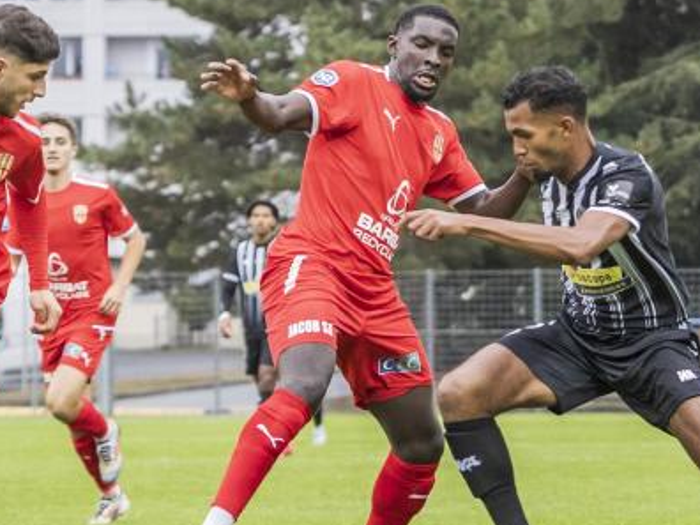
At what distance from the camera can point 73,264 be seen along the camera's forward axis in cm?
1408

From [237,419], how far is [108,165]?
1373cm

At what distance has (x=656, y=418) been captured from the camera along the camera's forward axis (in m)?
8.20

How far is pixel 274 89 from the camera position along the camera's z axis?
1657 inches

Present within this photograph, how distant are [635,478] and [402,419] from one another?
9.00m

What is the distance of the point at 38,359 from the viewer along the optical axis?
126 ft

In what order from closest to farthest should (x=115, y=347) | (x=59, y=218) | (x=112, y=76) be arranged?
(x=59, y=218)
(x=115, y=347)
(x=112, y=76)

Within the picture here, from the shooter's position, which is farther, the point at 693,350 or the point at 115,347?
the point at 115,347

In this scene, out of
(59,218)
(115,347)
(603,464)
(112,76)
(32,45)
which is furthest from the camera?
(112,76)

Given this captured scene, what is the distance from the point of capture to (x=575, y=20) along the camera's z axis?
4404 cm

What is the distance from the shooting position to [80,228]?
46.4 ft

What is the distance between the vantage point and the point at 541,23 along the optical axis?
42803 mm

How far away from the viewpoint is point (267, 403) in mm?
8172

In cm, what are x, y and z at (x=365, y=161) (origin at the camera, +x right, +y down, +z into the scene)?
(6, -43, 892)

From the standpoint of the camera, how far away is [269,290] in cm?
876

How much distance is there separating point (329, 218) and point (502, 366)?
3.23ft

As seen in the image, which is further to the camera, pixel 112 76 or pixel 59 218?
pixel 112 76

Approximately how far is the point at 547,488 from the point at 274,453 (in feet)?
28.3

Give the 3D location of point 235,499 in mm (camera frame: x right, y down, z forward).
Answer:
(-428, 889, 7866)

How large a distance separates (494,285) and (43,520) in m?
25.3

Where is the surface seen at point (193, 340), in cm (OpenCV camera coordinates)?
(-292, 145, 3912)

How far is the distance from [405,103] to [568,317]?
1.27 meters

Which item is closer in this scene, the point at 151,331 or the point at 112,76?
the point at 151,331
